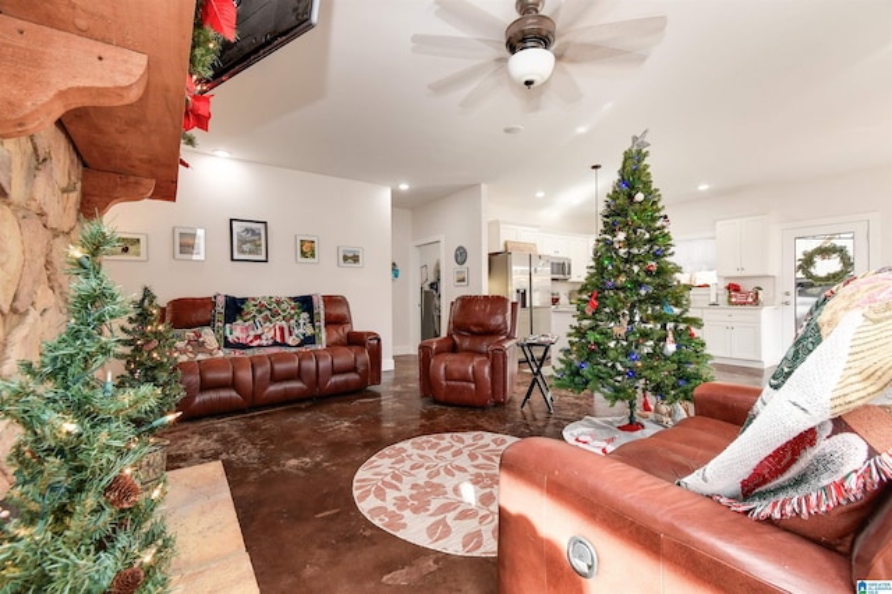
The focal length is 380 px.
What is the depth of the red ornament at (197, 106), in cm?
108.0
